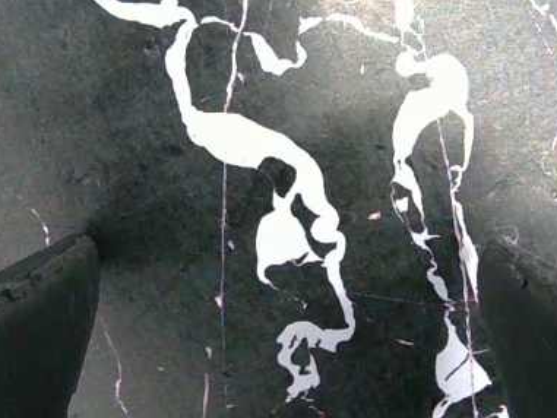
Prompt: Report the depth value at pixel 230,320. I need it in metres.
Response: 0.162

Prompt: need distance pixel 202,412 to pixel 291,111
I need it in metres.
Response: 0.084

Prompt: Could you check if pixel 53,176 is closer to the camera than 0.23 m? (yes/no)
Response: Yes

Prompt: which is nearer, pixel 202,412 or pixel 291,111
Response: pixel 291,111

